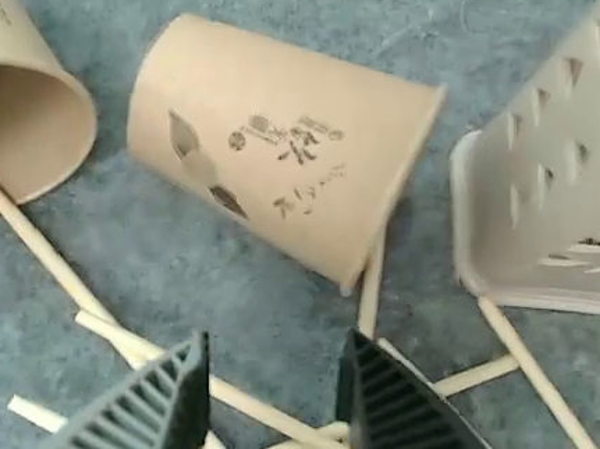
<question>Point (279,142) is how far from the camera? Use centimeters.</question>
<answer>Around 17.8 centimeters</answer>
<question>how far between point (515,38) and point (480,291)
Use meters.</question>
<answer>Around 0.116 meters</answer>
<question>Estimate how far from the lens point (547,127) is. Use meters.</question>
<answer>Around 0.186 meters</answer>
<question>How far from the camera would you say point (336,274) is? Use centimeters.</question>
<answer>Around 18.8 centimeters</answer>
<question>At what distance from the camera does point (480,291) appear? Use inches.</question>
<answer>Around 9.0 inches</answer>
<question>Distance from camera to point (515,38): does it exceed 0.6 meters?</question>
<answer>No</answer>
